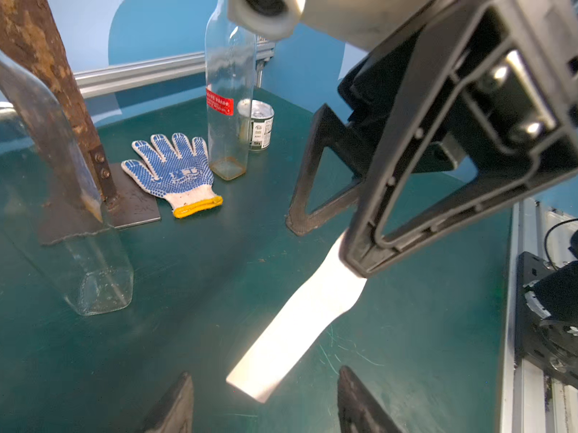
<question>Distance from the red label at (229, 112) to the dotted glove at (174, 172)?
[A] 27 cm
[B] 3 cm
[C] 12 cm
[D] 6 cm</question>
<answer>C</answer>
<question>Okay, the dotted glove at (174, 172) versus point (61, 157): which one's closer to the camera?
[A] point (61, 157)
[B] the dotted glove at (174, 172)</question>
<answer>A</answer>
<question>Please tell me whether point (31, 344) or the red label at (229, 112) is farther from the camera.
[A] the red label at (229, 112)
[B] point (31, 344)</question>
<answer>A</answer>
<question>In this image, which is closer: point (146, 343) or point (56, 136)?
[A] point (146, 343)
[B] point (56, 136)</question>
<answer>B</answer>
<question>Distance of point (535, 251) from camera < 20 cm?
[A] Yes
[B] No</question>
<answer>B</answer>
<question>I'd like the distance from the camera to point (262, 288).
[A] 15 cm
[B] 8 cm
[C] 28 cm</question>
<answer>C</answer>
